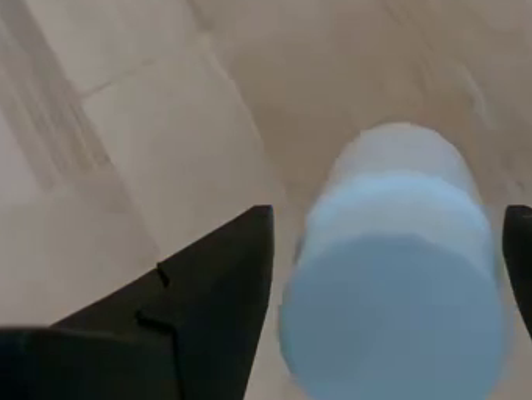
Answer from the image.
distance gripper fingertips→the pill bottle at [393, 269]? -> It measures 0.9 in.
